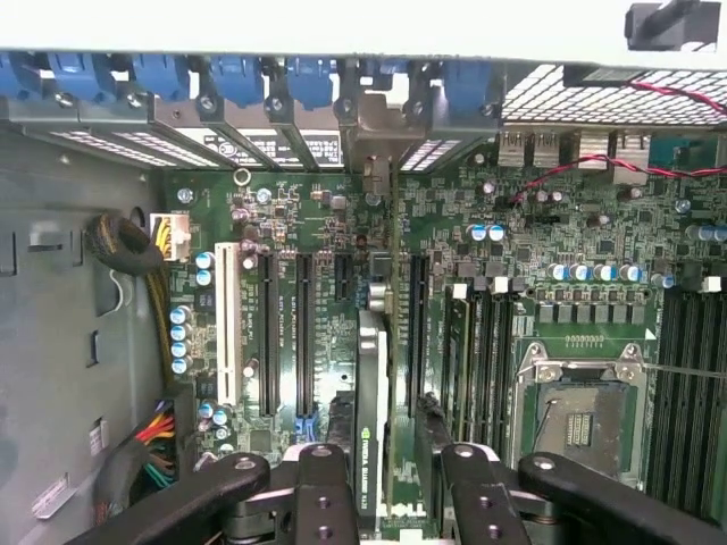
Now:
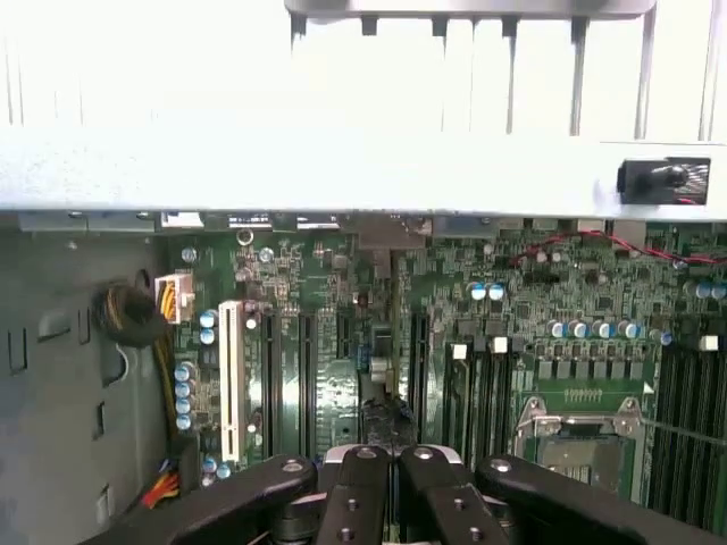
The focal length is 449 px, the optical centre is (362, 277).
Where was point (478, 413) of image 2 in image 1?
[479, 360]
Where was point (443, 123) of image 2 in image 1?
hidden
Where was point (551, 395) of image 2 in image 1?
[552, 341]
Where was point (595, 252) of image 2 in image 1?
[596, 195]
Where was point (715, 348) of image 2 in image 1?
[718, 289]
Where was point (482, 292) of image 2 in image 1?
[482, 233]
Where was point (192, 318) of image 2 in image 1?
[188, 260]
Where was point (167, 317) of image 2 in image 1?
[162, 252]
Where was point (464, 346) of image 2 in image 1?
[463, 286]
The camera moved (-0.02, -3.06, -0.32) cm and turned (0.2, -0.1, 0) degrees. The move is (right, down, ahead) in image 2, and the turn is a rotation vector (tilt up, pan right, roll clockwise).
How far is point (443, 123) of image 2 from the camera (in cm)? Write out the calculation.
Same point in image 1: hidden, so can't triangulate
Estimated depth: about 25.4 cm
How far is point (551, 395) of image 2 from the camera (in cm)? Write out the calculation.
Same point in image 1: (552, 341)
Lens distortion: small
With the camera's turn undone = (552, 341) rotated by (-0.2, 0.1, 0) degrees = (553, 343)
Shift in y = 343 - 395 = -52 px
Pixels from centre = 343 - 277 = 66 px
Depth = (focal length * move down - pixels from centre * move ahead) / shift = (449 * (-3.06) - 66 * (-0.32)) / (-52) = (-1373.94 - (-21.12)) / (-52) = -1352.82 / (-52) = 26.0 cm
